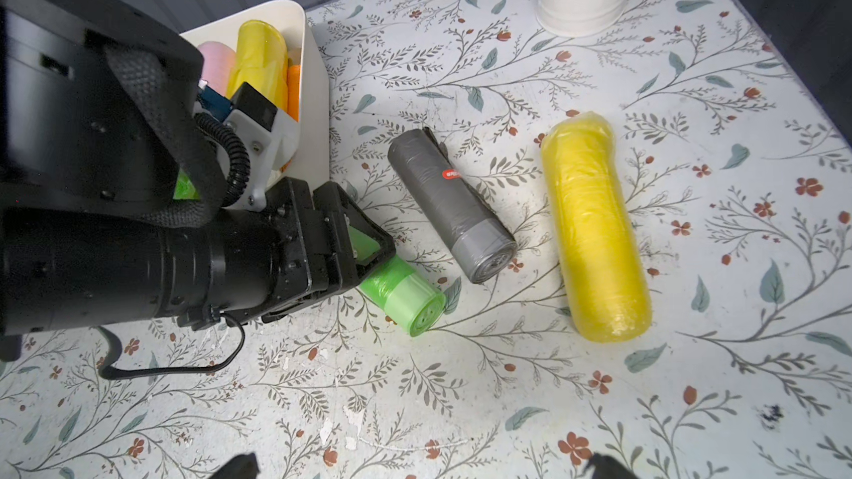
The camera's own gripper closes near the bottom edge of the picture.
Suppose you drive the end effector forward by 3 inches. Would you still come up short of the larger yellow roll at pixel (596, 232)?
Yes
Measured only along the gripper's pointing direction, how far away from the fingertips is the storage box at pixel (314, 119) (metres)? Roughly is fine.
Estimated 0.30 metres.
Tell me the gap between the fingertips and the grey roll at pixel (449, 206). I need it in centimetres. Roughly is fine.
The fingertips are 21 centimetres from the grey roll at pixel (449, 206).
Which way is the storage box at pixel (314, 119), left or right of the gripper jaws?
I'm going with left.
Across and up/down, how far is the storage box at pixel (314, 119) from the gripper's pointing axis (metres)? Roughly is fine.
The sideways and vertical offset from the gripper's axis to the storage box at pixel (314, 119) is 0.11 metres to the left and 0.07 metres up.
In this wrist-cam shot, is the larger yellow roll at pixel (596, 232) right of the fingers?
Yes
